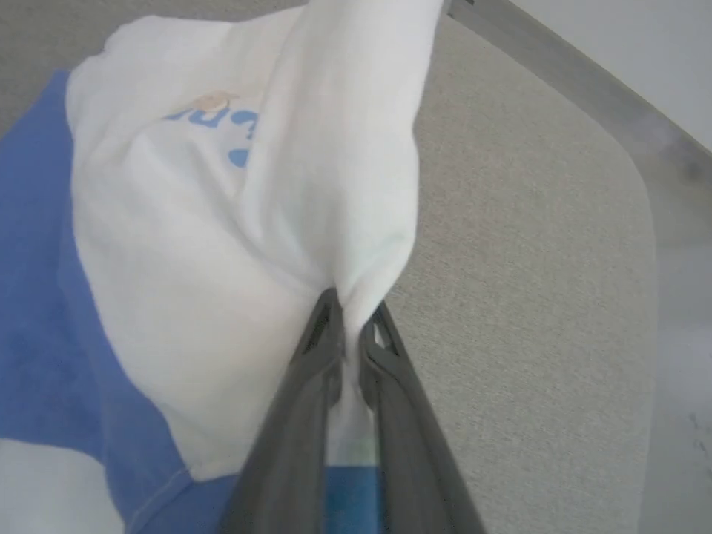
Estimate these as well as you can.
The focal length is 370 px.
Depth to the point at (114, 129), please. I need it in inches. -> 5.3
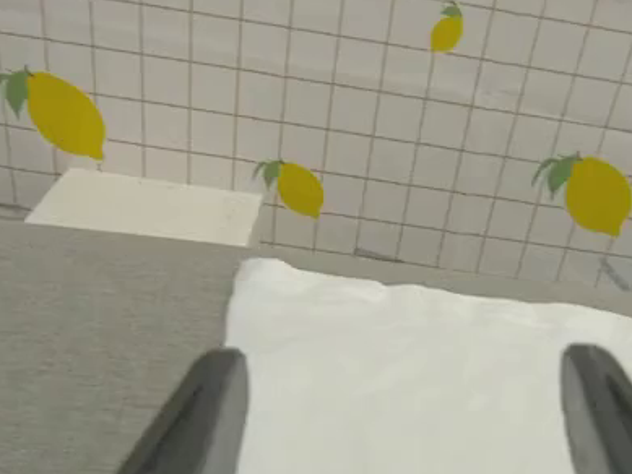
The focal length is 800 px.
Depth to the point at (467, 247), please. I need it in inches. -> 37.6
